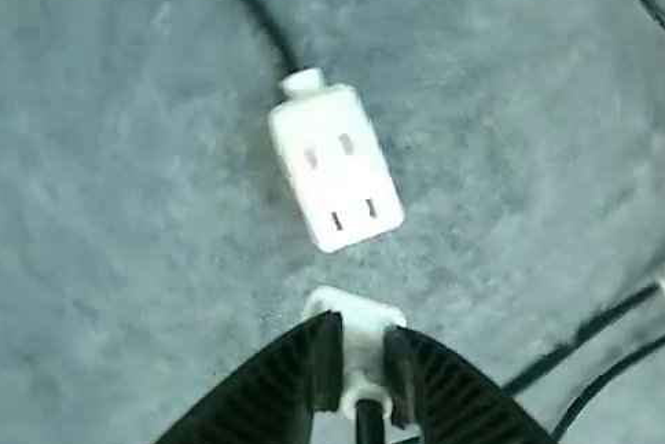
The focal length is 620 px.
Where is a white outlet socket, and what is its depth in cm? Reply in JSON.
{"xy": [334, 171], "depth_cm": 19.2}
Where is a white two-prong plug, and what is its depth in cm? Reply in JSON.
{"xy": [352, 347], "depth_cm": 12.8}
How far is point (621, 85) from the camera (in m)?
0.221
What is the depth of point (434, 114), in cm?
21.2
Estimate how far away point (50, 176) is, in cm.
19.6
